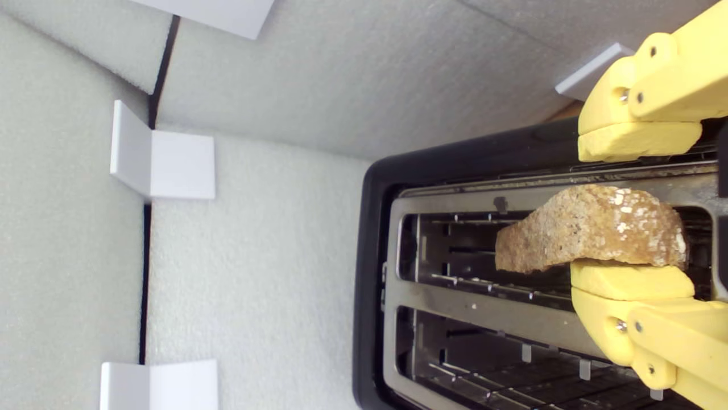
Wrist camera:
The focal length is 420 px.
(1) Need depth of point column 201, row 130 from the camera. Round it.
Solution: 18 inches
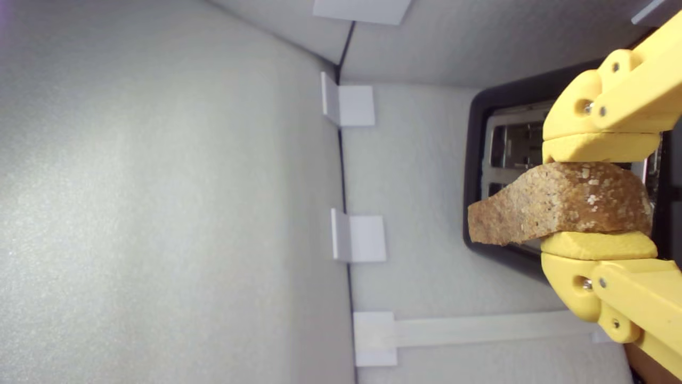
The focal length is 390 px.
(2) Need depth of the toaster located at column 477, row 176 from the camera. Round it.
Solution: 22 inches
